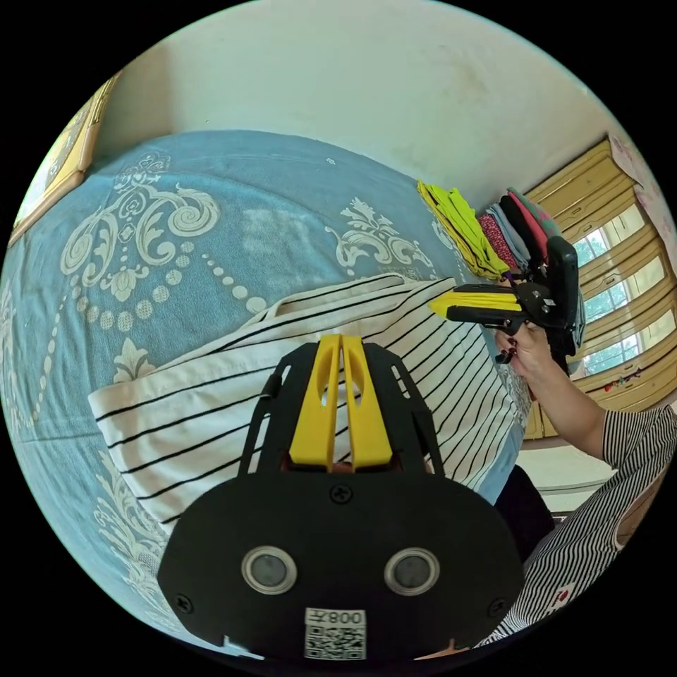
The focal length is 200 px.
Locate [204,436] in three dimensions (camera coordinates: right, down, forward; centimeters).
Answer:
(-16.7, 11.5, 19.5)

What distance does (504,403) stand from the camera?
495mm

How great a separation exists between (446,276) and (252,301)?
2.187 ft

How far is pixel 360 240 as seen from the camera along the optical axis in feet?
1.519

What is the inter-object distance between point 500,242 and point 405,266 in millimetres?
1442

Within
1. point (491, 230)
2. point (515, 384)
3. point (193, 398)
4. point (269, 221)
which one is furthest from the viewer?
point (491, 230)

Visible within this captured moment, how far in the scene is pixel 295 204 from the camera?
39.7 cm

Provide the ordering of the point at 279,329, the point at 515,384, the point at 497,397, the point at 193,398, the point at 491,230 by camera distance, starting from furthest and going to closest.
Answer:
the point at 491,230 > the point at 515,384 > the point at 497,397 > the point at 279,329 > the point at 193,398

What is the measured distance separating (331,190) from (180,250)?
439mm

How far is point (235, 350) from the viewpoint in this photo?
24.4 cm

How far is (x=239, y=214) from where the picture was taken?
324 mm

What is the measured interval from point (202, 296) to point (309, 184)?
0.433 meters

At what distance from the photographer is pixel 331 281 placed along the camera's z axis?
379 millimetres

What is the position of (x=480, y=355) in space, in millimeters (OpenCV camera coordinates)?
(439, 37, 525)

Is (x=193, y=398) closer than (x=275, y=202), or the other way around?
(x=193, y=398)

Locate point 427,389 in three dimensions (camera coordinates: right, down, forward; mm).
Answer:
(185, 97, 387)

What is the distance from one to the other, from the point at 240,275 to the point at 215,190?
0.251 meters

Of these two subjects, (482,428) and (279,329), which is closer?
(279,329)

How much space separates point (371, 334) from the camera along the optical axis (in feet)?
1.166

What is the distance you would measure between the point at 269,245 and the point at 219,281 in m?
0.121

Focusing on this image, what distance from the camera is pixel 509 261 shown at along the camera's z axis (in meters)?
1.160

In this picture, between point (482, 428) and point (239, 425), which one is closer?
point (239, 425)

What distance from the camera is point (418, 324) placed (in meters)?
0.425
